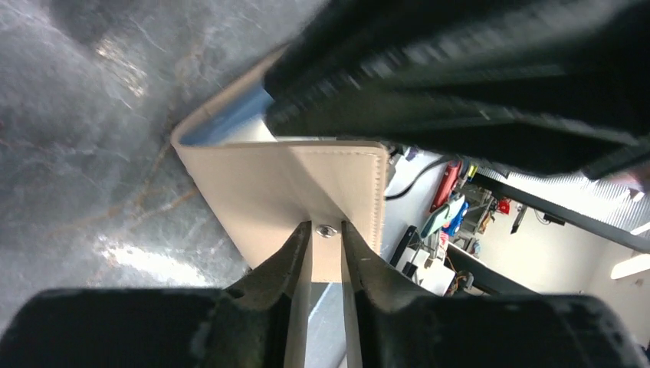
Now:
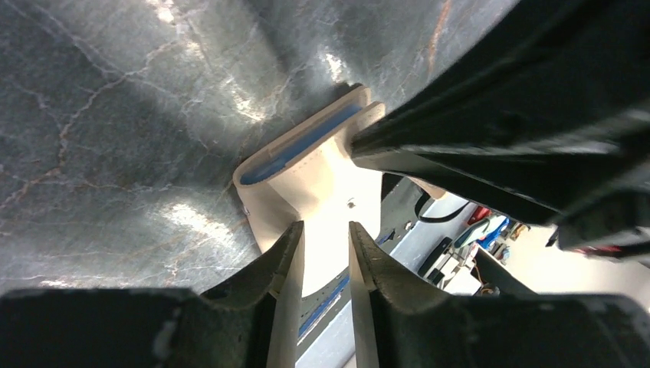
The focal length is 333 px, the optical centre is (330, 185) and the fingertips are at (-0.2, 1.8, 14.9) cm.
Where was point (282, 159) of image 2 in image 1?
[223, 116]
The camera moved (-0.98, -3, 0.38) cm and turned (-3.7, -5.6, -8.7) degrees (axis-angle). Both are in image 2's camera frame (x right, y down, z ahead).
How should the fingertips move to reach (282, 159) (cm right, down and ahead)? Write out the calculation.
Match in image 1: (223, 116)
Lens distortion: small
Corrected for the turn = (223, 116) rotated by (3.7, 5.6, 8.7) degrees = (269, 82)
Disparity in y = 82 - 159 = -77 px
Pixels from centre = 82 - 185 = -103 px
Depth = (focal length × move down - pixels from centre × move ahead) / disparity = (333 × (-3) - (-103) × 0.38) / (-77) = (-999 - (-39.14)) / (-77) = -959.86 / (-77) = 12.5 cm
Right of the camera = (x - centre x) × depth / focal length = (282 - 330) × 12.5 / 333 = -1.8 cm
Down from the camera = (y - centre y) × depth / focal length = (159 - 185) × 12.5 / 333 = -1.0 cm
Offset = (right, down, depth) - fingertips = (-1.8, -1.0, 12.5) - (-0.2, 1.8, 14.9) = (-1.6, -2.8, -2.4) cm
Between the fingers? no
